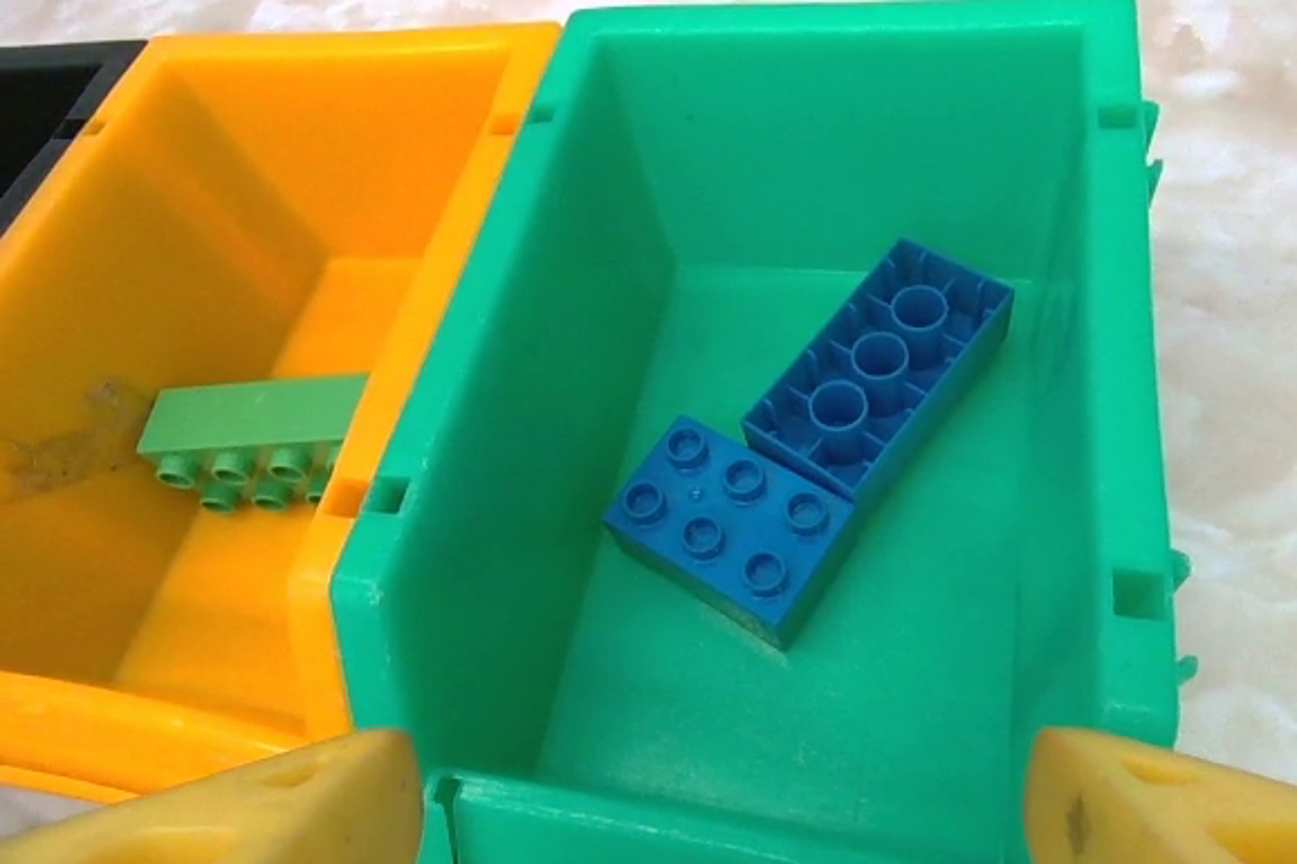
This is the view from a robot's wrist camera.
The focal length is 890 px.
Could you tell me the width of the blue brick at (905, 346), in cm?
3.4 centimeters.
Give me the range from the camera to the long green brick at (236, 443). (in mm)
216 millimeters.
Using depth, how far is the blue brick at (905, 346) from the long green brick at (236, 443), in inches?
6.5 inches.
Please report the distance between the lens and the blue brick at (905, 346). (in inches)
8.1 inches.
